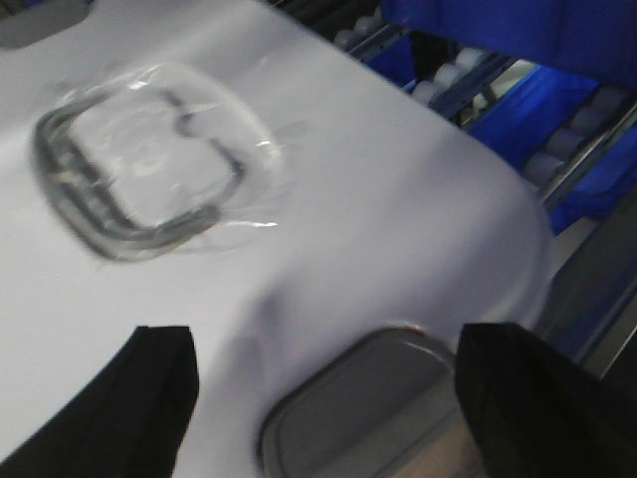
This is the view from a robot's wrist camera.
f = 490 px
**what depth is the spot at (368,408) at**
15.1 centimeters

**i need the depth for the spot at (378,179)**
21.1 centimeters

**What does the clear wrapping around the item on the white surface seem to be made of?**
It looks like thin, see-through plastic.

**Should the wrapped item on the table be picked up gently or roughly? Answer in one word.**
Gently

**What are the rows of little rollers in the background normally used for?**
They let boxes or bins slide along easily.

